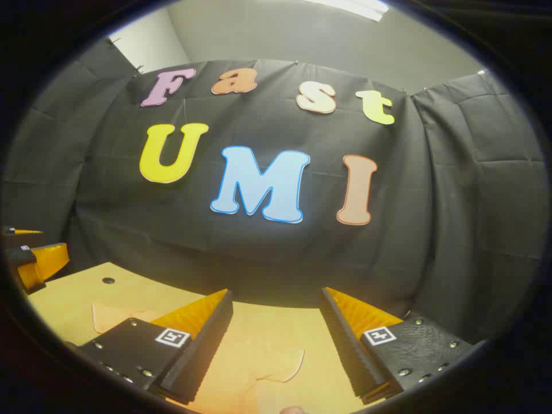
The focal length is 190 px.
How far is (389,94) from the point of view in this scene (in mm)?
704

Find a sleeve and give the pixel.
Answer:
(275, 359)

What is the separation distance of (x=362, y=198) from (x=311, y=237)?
261 millimetres

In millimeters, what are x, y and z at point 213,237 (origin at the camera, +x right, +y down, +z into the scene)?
(-221, 120, 618)

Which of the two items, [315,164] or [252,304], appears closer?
[252,304]

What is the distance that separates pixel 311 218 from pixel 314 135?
36.7cm

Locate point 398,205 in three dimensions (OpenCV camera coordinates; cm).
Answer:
(50.5, -1.0, 64.4)

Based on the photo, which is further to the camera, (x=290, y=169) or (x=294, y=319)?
(x=290, y=169)

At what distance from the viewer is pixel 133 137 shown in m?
0.620

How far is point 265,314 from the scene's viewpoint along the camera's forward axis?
0.508 meters

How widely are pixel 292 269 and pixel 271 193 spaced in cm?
32.2

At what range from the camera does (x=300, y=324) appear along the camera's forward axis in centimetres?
46.4

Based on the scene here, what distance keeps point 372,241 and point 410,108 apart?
86.4 centimetres

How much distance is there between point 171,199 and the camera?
2.021 feet

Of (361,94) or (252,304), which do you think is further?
(361,94)

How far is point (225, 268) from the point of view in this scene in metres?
0.615

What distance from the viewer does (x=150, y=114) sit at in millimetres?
634

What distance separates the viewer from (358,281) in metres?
0.643
